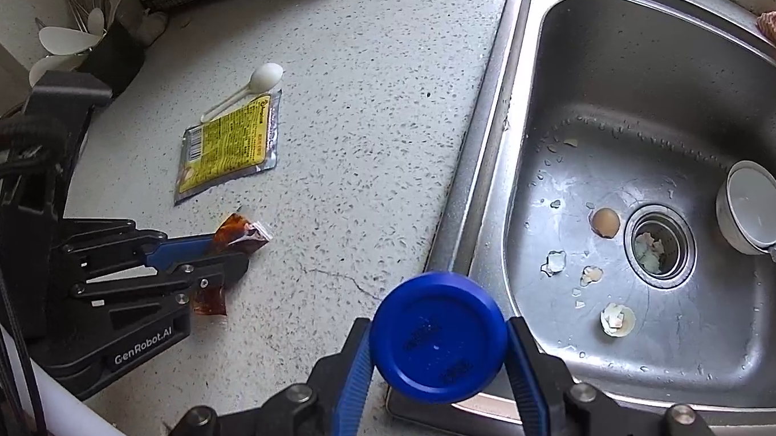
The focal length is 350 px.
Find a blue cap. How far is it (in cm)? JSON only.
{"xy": [439, 333], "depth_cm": 9.8}
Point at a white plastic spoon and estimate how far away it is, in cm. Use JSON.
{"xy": [265, 78], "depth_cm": 22.7}
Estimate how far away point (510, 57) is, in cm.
21.4
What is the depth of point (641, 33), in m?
0.27
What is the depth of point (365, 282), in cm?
17.7
